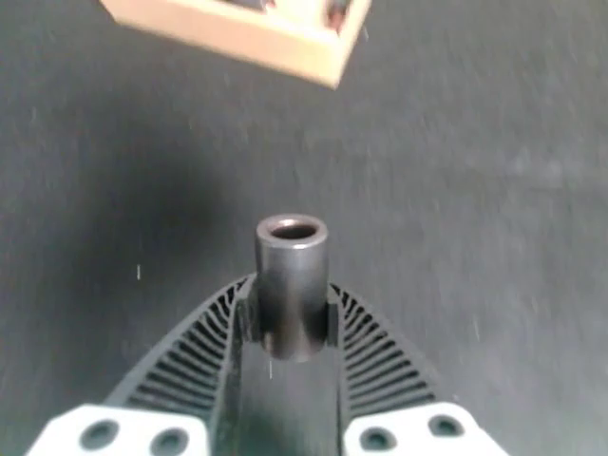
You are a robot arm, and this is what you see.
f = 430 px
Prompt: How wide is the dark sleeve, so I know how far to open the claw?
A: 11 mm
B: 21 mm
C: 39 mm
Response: B

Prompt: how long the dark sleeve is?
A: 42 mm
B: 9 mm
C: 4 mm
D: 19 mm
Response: A

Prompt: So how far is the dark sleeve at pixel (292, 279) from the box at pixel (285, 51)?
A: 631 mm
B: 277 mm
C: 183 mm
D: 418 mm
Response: C

